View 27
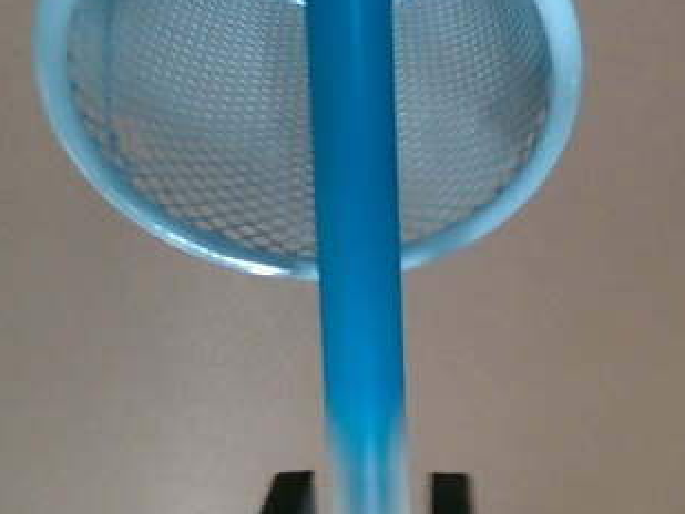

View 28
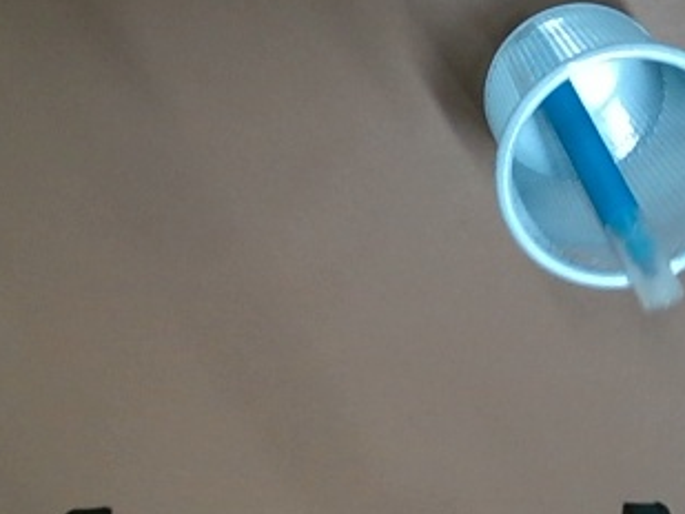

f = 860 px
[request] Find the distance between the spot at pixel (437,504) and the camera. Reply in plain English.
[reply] Roughly 469 millimeters.
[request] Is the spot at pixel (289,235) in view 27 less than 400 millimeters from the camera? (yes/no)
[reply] yes
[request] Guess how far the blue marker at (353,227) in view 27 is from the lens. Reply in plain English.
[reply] Looks like 136 millimeters.
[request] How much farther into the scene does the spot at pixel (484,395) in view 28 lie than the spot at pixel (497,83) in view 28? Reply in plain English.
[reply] The spot at pixel (484,395) in view 28 is farther by 94 millimeters.
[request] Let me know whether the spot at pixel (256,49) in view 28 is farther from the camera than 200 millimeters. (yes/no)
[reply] yes
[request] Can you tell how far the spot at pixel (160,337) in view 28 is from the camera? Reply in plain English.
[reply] Its depth is about 436 millimeters.
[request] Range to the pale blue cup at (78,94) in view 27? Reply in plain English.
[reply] I'd estimate 143 millimeters.
